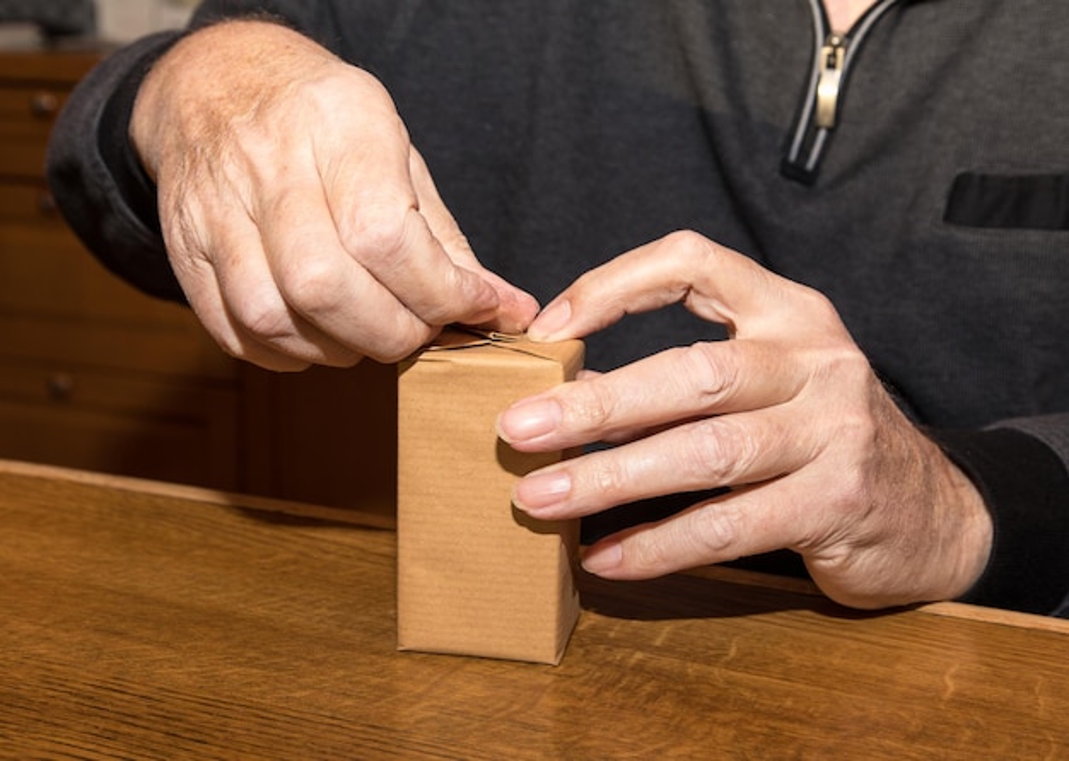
Quick one: is the cardboard box under 0.12 meters wide?
Options: No | Yes
Yes
Distance of the cardboard box from the lens?
Options: 0.744 meters | 3.039 meters | 6.140 meters | 1.504 meters
0.744 meters
how long is the thing, the cardboard box
Options: 0.234 meters | 0.115 meters | 0.028 meters | 0.057 meters
0.115 meters
